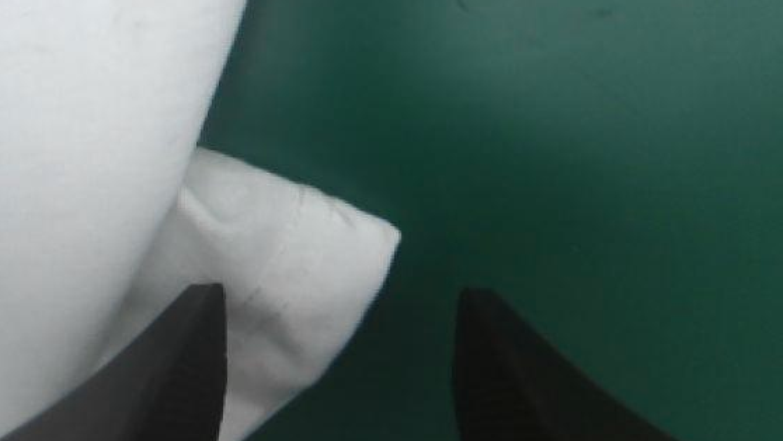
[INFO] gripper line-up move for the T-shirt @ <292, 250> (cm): left: 0.9 / up: 1.2
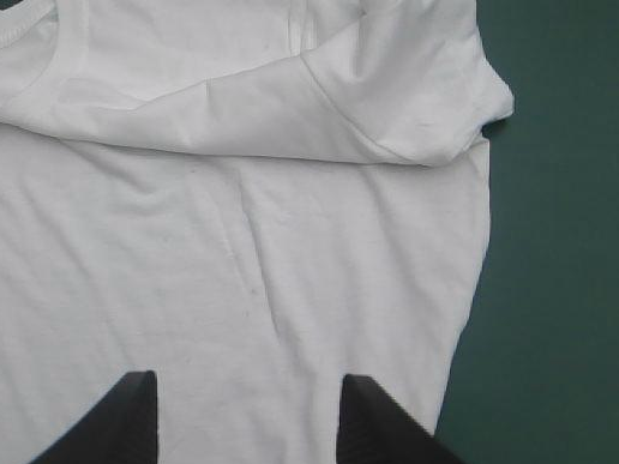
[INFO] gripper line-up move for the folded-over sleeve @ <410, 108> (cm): right: 10.5 / up: 3.0
